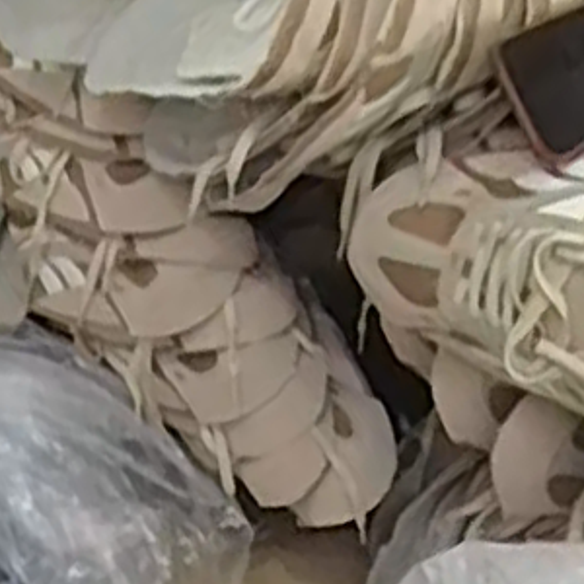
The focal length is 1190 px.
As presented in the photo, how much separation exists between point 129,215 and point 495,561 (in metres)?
0.43

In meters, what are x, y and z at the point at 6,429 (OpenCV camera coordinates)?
(-0.200, 0.096, 0.818)

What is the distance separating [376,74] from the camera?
2.318ft

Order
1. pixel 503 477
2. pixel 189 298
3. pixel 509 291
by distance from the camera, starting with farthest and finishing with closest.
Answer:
pixel 189 298, pixel 503 477, pixel 509 291

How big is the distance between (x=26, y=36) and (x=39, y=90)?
5.4 centimetres

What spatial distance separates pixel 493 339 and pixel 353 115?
6.23 inches

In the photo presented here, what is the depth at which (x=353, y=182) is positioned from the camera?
2.561 ft

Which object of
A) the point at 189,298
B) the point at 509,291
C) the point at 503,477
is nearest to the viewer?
the point at 509,291

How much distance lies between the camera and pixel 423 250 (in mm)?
716

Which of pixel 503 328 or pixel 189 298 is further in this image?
pixel 189 298

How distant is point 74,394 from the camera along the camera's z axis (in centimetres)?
84.9

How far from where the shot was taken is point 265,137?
0.74 meters

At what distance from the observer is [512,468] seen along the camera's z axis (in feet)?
2.46

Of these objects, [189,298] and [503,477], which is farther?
[189,298]

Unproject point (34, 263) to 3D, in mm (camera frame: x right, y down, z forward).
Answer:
(-198, -22, 909)

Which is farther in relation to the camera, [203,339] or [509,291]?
[203,339]

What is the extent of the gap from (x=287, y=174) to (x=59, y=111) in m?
0.24

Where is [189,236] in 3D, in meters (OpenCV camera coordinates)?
(-0.071, -0.038, 0.831)

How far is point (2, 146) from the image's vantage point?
92.0 cm

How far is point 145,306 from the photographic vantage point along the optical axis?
33.72 inches

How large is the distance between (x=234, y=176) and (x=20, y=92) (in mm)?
251

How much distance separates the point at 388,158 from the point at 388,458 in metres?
0.23

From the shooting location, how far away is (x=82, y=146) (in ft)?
2.90
